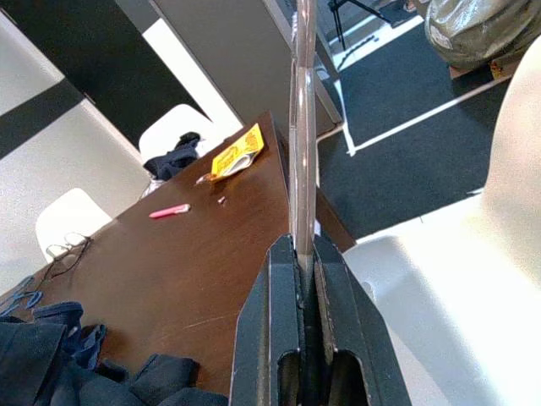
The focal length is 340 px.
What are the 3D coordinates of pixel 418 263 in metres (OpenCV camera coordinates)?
(0.272, 0.116, 0.627)

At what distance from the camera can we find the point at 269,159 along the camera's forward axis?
0.563 meters

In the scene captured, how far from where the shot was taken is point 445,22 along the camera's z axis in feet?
4.200

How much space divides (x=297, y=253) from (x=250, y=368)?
0.033 meters

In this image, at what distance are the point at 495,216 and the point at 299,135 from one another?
53.2 centimetres

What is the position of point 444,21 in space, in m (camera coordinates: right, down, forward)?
(0.661, -0.678, 1.287)

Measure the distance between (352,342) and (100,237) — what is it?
0.894 m

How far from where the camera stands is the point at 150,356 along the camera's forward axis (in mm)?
366

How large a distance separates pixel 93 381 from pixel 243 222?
0.239m

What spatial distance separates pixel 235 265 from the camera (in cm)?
39.9

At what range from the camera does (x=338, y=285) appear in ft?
0.254

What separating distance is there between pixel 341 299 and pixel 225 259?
359 mm

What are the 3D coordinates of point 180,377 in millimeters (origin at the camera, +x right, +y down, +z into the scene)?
(-80, 158, 303)

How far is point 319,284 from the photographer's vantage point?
79 mm

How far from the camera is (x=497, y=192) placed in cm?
47.9

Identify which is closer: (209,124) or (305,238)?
(305,238)

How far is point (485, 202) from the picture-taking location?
53.2 cm

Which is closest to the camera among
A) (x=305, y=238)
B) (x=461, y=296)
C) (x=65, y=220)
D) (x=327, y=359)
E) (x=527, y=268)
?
(x=327, y=359)

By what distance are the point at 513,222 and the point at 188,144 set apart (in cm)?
93.0

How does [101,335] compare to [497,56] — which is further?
[497,56]

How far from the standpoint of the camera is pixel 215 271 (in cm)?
41.6

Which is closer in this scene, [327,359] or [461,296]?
[327,359]

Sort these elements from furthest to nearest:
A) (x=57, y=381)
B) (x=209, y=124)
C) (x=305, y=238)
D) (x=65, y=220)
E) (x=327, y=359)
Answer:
(x=209, y=124) > (x=65, y=220) > (x=57, y=381) > (x=305, y=238) > (x=327, y=359)
